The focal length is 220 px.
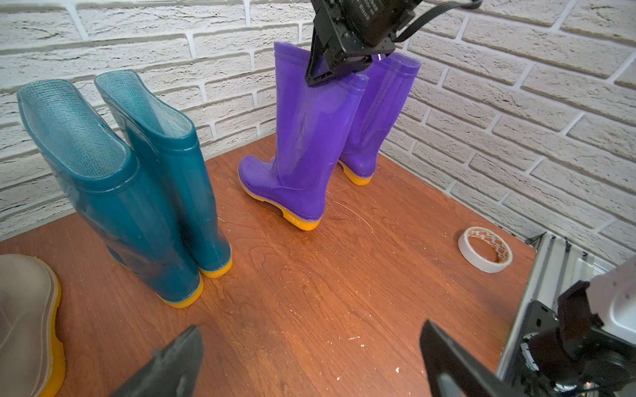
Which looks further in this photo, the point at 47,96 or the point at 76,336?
the point at 76,336

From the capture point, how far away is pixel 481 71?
0.481 meters

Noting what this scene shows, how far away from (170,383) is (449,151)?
69.5 centimetres

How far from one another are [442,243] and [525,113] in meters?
0.303

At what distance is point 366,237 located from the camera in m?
0.477

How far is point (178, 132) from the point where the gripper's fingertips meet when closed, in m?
0.211

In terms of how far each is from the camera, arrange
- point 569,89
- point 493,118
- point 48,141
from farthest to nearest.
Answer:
point 493,118 > point 569,89 > point 48,141

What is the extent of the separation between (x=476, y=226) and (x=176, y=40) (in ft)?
2.467

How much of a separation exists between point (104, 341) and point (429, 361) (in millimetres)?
431

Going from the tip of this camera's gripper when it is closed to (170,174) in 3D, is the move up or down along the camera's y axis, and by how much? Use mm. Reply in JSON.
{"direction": "up", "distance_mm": 79}

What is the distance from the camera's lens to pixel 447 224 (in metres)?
0.522

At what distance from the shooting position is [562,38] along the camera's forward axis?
0.388 meters

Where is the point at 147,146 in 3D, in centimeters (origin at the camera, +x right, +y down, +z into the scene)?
(-16.3, -5.4, 21.9)

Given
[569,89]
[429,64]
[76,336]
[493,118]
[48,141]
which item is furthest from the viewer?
[429,64]

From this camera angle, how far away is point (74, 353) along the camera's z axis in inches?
12.00

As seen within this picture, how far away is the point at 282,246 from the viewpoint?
17.39 inches

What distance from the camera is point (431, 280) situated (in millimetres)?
426

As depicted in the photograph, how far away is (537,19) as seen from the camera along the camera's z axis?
15.70 inches

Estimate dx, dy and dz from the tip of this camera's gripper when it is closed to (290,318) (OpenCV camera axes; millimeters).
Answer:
(-36, 122, 263)

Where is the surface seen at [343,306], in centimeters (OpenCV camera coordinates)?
(5.1, 16.2, 37.9)

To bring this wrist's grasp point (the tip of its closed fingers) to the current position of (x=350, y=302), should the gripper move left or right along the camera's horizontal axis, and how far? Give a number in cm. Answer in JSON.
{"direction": "right", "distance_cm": 6.5}

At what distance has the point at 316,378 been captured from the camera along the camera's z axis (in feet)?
1.020

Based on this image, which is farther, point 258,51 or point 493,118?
point 258,51

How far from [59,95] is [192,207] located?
0.490 ft

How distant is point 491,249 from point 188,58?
2.477 feet

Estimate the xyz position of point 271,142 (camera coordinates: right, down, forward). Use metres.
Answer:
(-0.125, -0.176, 0.672)

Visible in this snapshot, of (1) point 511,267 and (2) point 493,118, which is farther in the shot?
(2) point 493,118
